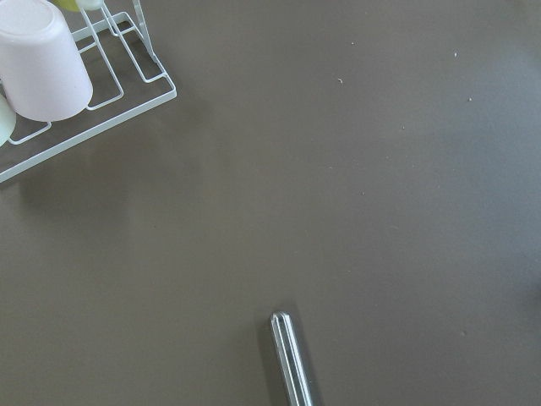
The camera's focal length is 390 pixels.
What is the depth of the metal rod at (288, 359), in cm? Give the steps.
Real size ≈ 2.1 cm
Opposite edges: (279, 362), (300, 357)
Size in the image = √((300 - 279)² + (362 - 357)²) = 22 px
Depth = focal length · real size / size in the image = 390 · 2.1 / 22 = 37.2 cm
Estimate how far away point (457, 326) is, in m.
0.43
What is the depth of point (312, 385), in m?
0.40
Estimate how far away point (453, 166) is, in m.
0.49
